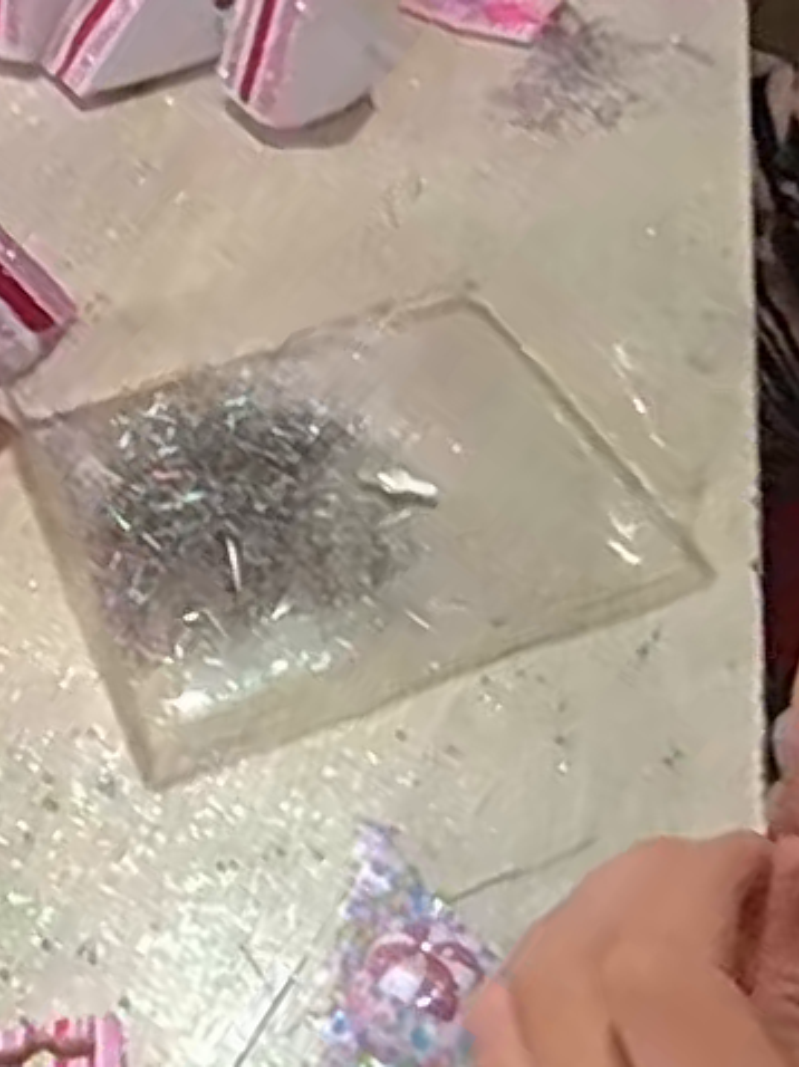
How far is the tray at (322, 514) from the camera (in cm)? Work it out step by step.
Endpoints: (73, 614), (592, 422)
Physical size ≈ 20.1 cm
Size in the image = √((592 − 73)² + (614 − 422)²) = 553 px
Focal length ≈ 1330 px
Distance from the camera = focal length × physical size ÷ size in the image = 1330 × 20.1 ÷ 553 = 48.3 cm
